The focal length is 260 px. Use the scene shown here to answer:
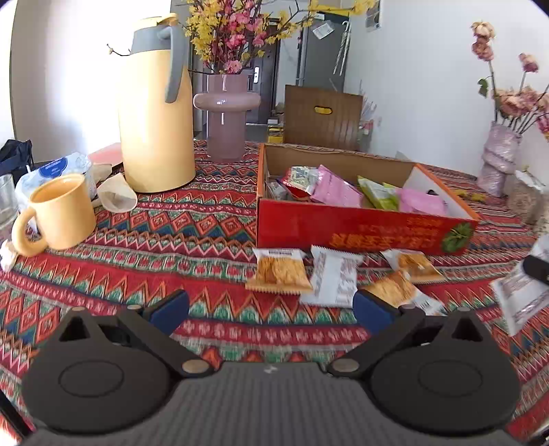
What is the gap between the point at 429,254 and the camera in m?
0.318

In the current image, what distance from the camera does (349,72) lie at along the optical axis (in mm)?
2484

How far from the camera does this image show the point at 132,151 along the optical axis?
0.373m

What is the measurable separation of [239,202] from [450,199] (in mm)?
358

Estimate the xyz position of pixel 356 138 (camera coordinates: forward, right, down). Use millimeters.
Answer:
(1218, 439, -466)

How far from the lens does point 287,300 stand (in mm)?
247

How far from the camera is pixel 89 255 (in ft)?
0.872

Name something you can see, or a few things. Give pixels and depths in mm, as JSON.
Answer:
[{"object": "wrapped tissue pack", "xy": [55, 172], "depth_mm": 296}, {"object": "pink vase", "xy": [226, 113], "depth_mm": 500}, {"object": "yellow mug", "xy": [58, 213], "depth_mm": 245}, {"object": "yellow thermos jug", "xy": [156, 113], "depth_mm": 345}, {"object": "red cardboard box", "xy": [360, 230], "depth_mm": 288}]

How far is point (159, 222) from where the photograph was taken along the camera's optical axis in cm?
34.3

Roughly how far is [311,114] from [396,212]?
1.063 meters

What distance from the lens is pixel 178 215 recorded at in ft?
1.179

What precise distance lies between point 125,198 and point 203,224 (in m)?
0.153

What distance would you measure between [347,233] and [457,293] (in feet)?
0.568

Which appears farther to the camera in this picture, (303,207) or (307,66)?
(307,66)

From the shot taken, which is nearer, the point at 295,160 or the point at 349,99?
the point at 295,160

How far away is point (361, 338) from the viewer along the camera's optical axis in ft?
0.691

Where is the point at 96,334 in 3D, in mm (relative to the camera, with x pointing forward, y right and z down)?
(62, -55, 33)

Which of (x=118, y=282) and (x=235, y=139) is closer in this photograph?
(x=118, y=282)
